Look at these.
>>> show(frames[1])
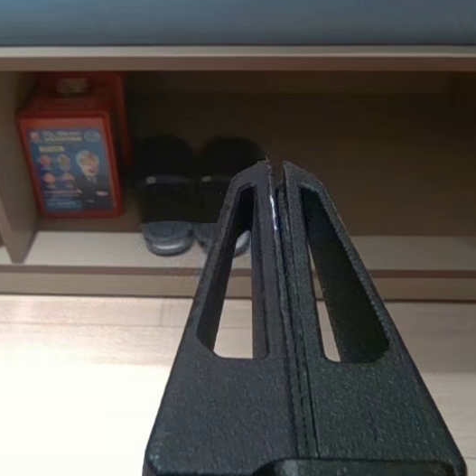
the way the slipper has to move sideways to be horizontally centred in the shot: right.
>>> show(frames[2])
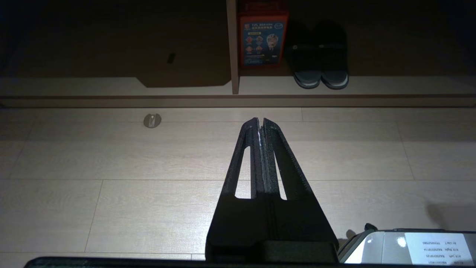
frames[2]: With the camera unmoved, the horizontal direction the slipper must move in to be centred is left.
